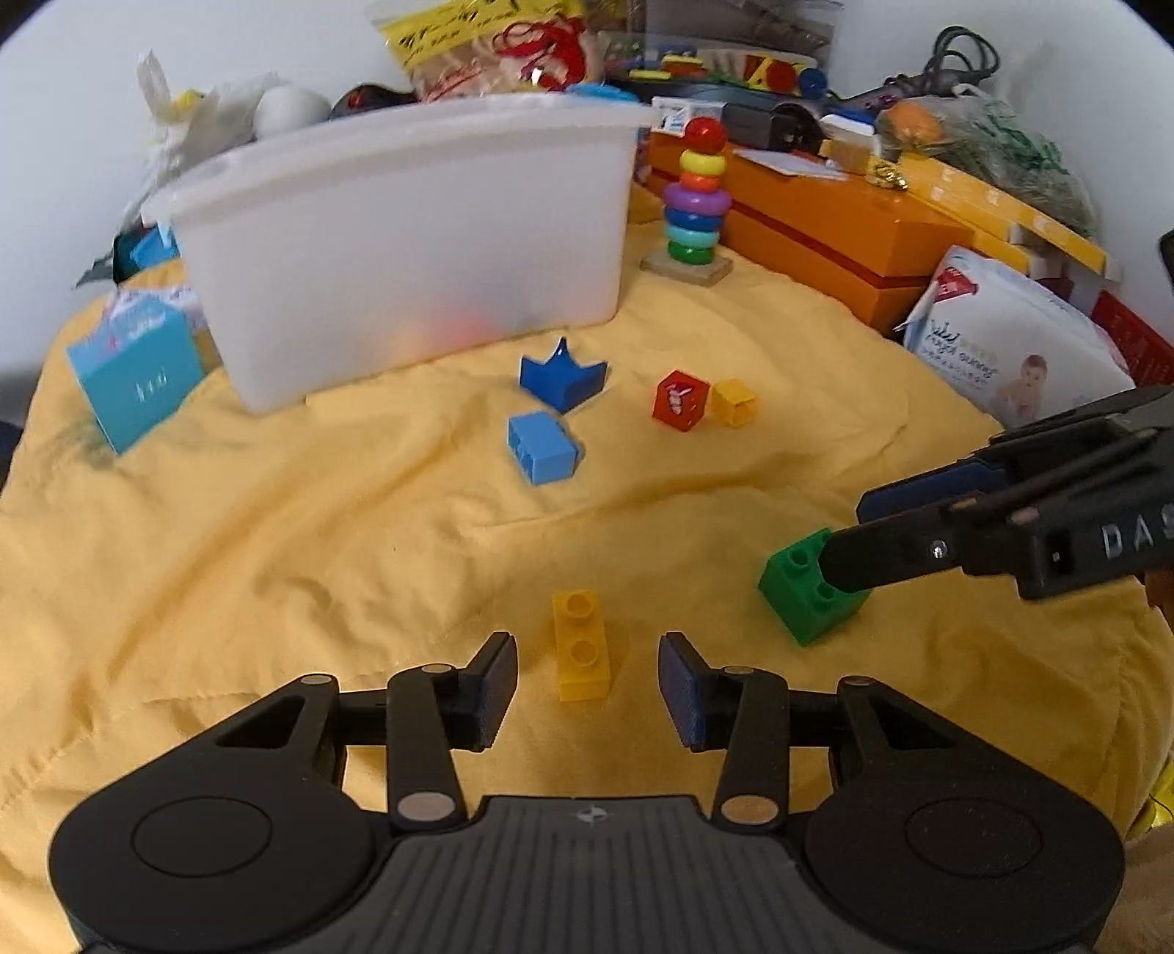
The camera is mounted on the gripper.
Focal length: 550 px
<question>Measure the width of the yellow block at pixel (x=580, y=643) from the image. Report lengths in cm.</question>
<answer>1.6 cm.</answer>
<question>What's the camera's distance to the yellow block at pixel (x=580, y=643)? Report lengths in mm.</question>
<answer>168 mm.</answer>
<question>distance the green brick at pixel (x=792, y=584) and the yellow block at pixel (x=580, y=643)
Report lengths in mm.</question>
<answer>76 mm.</answer>
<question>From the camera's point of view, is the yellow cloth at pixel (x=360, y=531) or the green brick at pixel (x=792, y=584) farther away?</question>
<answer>The yellow cloth.</answer>
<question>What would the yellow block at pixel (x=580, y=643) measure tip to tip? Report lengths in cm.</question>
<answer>3.6 cm.</answer>
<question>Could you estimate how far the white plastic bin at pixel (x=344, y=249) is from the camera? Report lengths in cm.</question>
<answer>22.5 cm.</answer>
